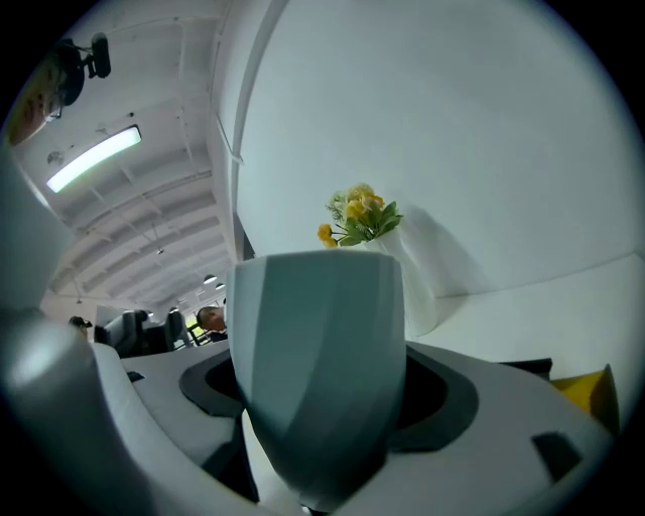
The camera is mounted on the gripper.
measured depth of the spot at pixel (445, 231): 0.287m.
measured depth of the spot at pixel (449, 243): 0.290m.
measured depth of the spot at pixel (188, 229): 3.399m.
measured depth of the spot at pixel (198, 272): 4.419m.
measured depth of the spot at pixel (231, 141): 0.939m.
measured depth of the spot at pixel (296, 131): 0.498m.
